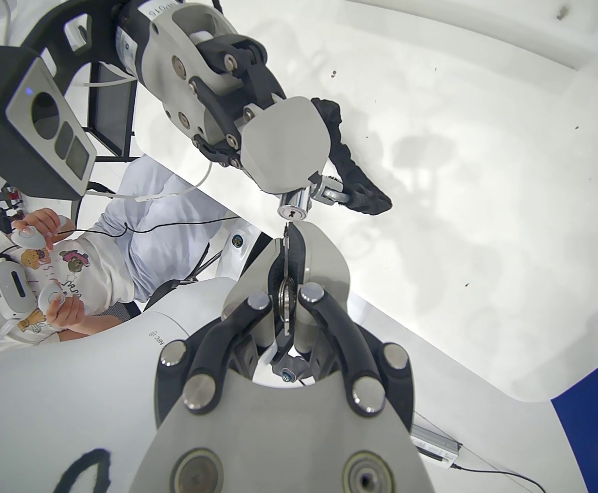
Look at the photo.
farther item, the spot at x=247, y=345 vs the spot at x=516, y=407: the spot at x=516, y=407
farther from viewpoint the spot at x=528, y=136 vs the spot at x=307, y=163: the spot at x=528, y=136
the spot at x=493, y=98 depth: 25.0 centimeters
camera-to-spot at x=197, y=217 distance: 71.2 centimeters
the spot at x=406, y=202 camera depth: 33.0 centimeters
